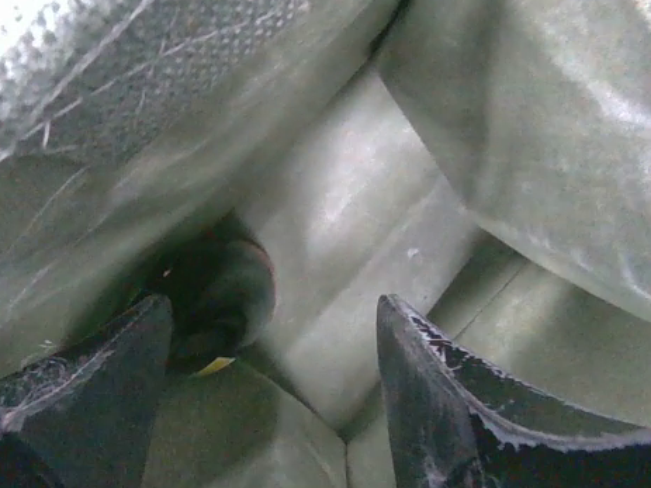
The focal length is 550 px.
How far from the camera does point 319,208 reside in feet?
1.162

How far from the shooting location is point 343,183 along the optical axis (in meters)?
0.351

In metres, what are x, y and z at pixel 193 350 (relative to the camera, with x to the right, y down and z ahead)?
(-0.060, 0.048, 0.246)

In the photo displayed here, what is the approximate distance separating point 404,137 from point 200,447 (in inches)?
8.53

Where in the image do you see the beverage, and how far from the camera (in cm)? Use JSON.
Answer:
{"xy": [224, 287], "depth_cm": 27.9}

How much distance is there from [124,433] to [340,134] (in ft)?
0.885

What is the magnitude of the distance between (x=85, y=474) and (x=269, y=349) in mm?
282

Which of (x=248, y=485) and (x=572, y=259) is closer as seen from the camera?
(x=572, y=259)

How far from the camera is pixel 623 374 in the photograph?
0.228 metres

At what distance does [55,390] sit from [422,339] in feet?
0.217

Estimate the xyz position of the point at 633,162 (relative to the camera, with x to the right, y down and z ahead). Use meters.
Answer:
(0.066, -0.018, 0.119)

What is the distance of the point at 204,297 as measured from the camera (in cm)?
26.3

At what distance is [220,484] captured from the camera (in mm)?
216

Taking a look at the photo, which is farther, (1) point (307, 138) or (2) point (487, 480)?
(1) point (307, 138)

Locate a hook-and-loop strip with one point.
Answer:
(114,55)

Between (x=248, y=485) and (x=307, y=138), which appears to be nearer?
(x=248, y=485)

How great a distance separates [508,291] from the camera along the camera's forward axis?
0.309 m

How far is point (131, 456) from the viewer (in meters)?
0.109

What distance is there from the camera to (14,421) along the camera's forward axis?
0.218ft
